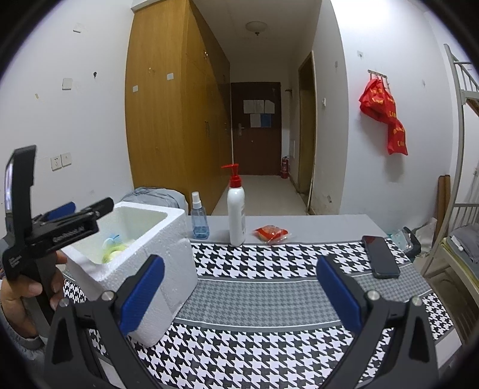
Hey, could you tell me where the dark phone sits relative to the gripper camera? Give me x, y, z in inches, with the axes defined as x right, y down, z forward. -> (13.5, 5.3, 13.2)
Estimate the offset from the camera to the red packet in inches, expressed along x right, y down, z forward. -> (3.2, 3.1, 18.3)
